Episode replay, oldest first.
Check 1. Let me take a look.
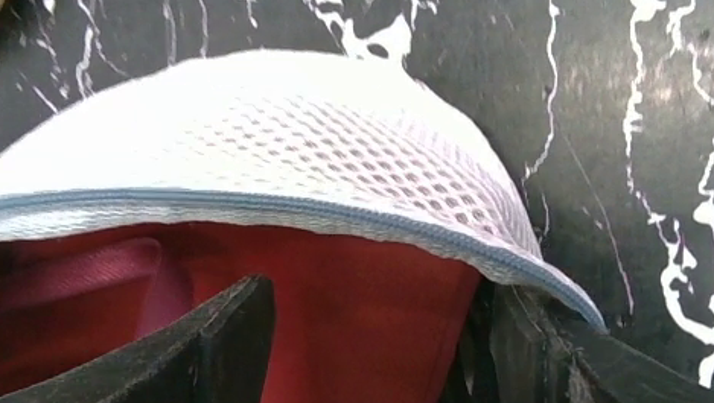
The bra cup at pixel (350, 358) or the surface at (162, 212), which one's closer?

The surface at (162, 212)

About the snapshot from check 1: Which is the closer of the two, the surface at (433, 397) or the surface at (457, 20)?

The surface at (433, 397)

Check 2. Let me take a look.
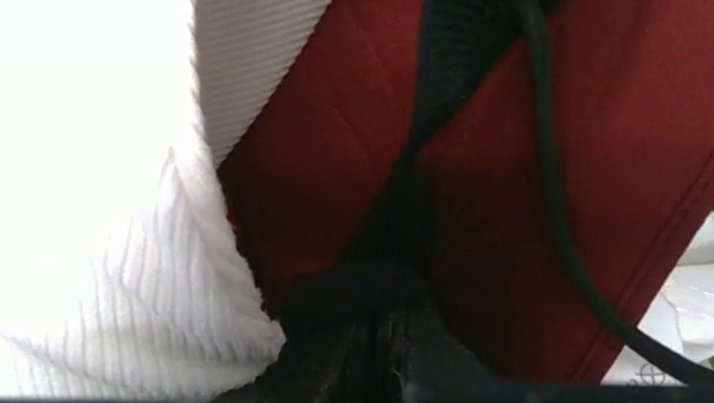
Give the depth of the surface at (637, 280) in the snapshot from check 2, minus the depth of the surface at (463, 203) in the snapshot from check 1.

-35 millimeters

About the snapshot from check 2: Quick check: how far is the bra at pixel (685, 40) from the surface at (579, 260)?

About 41 millimeters

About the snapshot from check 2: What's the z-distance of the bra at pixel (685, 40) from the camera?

About 103 millimeters

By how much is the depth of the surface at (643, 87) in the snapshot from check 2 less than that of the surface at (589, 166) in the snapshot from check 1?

104 millimeters

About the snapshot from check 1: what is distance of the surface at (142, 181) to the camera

About 116 millimeters

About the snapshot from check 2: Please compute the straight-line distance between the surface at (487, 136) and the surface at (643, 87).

About 29 millimeters

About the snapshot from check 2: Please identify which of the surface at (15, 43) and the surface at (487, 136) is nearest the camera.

The surface at (15, 43)

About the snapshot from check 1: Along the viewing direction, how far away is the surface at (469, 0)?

About 227 millimeters

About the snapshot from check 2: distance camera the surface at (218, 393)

About 84 millimeters

